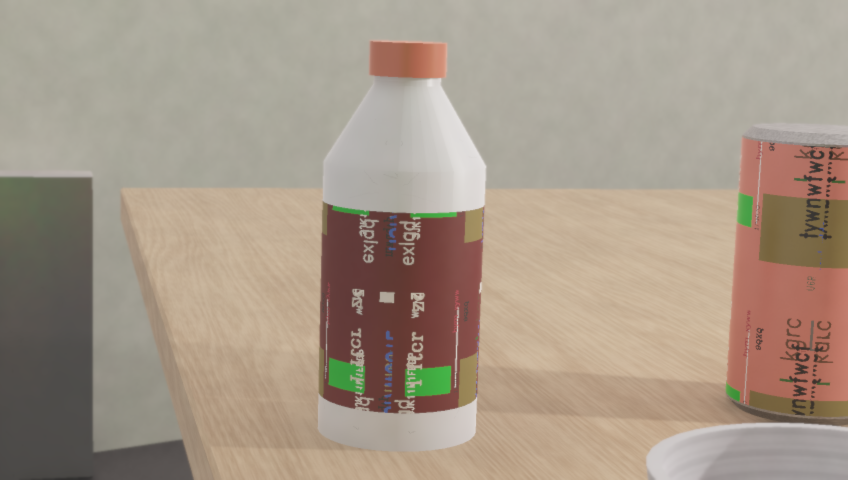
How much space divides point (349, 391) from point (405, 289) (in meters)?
0.046

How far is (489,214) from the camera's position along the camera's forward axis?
1.238 metres

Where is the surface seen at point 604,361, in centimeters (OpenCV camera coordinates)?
(8.8, 5.9, 72.1)

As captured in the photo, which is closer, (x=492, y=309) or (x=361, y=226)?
(x=361, y=226)

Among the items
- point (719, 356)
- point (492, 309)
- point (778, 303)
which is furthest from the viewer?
point (492, 309)

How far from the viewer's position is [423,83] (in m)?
0.561

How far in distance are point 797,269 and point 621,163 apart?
3.313 meters

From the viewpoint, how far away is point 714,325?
0.815 m

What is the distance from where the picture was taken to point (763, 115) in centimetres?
417.2

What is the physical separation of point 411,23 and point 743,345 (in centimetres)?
288.5

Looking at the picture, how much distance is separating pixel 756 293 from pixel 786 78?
372.3 cm

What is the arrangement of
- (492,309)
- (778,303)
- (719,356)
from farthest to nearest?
(492,309)
(719,356)
(778,303)

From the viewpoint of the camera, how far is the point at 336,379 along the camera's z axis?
56.9 cm

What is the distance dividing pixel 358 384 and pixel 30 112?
2545 millimetres

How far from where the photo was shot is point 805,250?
1.984 ft

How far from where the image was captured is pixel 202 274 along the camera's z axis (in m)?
0.919

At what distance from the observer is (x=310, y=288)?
0.885 metres

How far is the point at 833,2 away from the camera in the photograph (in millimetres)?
4269

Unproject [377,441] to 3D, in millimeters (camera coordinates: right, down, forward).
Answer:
(-18, 77, 563)

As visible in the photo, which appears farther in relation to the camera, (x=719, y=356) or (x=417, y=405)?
(x=719, y=356)

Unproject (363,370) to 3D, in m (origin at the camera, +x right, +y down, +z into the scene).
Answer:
(-0.023, 0.049, 0.560)
